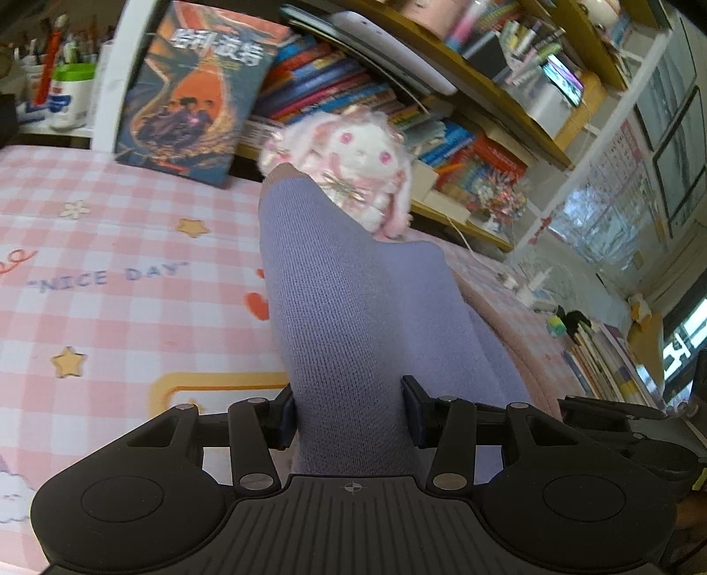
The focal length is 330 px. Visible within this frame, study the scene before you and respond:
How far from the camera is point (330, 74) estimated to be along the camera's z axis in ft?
1.46

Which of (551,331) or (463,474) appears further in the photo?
(551,331)

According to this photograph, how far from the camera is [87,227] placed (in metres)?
0.24

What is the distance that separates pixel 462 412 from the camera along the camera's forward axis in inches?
3.66

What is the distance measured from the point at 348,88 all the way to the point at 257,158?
0.649ft

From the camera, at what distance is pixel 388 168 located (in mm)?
441

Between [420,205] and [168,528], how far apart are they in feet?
2.16

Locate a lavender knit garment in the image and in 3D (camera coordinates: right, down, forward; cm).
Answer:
(344, 318), at (-0.4, 0.5, 13.3)

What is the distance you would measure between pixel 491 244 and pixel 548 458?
818 mm

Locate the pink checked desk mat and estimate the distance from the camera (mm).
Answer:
(111,247), 241 mm

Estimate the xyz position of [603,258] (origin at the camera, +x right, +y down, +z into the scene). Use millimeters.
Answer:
(1641, -308, 1708)

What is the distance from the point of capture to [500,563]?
3.7cm

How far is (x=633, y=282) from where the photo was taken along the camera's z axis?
2276 mm

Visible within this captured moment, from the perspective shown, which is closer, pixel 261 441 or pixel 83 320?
pixel 261 441

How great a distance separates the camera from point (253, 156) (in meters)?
0.45

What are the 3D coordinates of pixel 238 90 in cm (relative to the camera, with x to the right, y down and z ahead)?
(-14.4, -26.6, 33.0)

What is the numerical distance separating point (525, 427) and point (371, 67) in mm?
553

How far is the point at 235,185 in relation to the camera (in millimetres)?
422

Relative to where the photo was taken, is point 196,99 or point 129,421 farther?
point 196,99
